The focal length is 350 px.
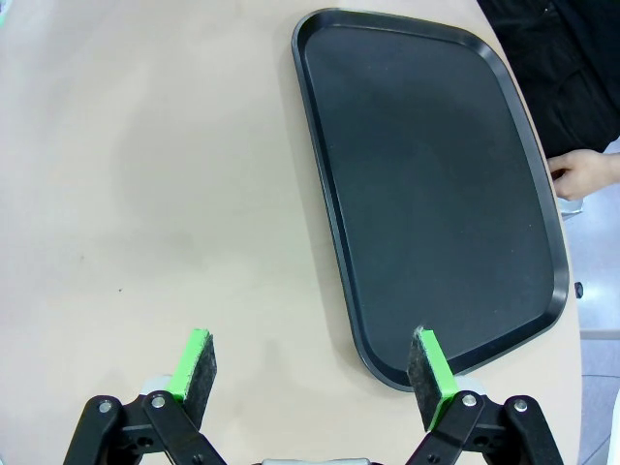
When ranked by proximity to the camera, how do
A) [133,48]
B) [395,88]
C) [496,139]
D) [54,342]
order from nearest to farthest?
1. [54,342]
2. [133,48]
3. [395,88]
4. [496,139]

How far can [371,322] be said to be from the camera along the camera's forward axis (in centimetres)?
25.2

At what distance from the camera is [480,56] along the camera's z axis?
0.342 m

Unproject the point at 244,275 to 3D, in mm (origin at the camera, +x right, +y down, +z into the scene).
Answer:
(-46, 24, 236)

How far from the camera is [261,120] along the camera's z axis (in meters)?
0.258

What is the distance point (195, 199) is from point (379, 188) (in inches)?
5.56

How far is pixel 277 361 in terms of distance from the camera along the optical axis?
23.1 cm

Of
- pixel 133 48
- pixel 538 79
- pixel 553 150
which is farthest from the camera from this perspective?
pixel 553 150

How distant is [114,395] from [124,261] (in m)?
0.095

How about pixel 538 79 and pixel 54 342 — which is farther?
pixel 538 79

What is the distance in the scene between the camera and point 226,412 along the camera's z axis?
0.215 meters

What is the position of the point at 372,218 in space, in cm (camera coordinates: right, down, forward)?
(4.7, -1.7, 26.6)

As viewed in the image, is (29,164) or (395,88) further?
(395,88)

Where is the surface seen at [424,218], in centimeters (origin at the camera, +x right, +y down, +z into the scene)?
(9.4, -1.8, 27.9)

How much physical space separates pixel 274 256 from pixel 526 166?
0.955 ft

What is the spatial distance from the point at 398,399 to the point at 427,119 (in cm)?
24.6

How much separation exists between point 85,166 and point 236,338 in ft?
0.553

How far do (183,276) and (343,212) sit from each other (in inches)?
4.91

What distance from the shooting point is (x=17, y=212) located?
0.641ft

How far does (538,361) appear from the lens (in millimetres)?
295

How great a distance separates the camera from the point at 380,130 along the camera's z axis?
0.282m

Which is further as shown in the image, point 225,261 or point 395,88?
point 395,88

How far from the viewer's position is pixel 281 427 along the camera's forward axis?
22.3 cm
